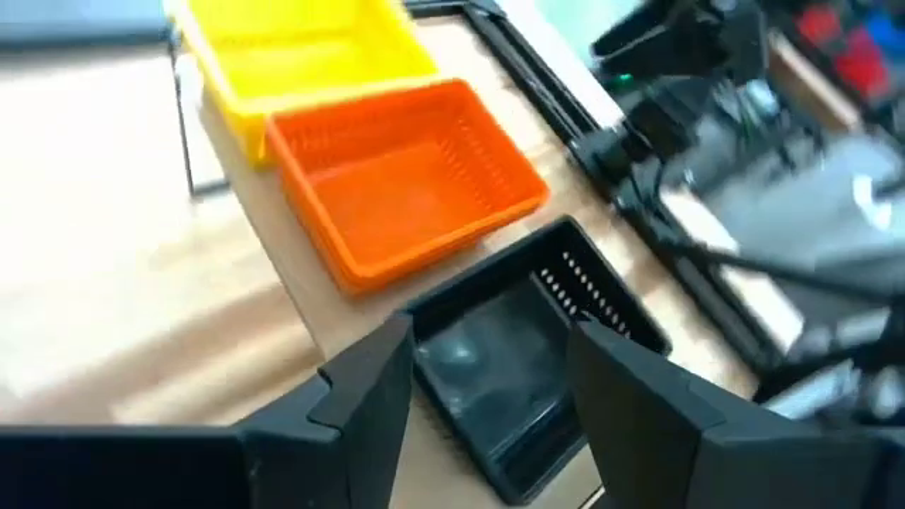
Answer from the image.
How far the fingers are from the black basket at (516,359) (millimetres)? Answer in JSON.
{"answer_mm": 229}
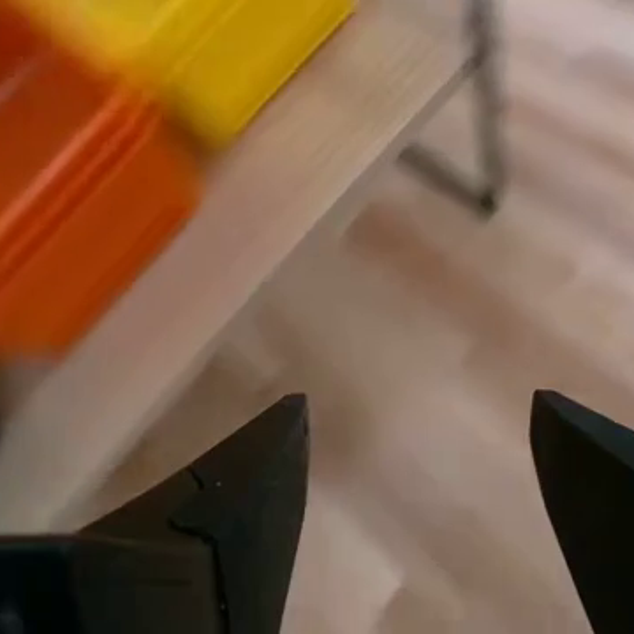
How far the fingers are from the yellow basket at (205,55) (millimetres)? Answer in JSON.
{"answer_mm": 161}
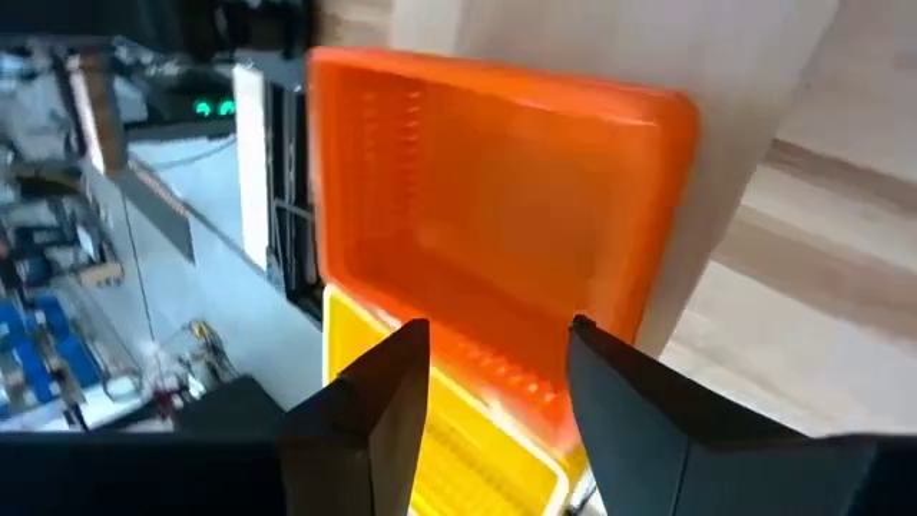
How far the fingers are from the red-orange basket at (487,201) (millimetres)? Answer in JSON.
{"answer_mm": 132}
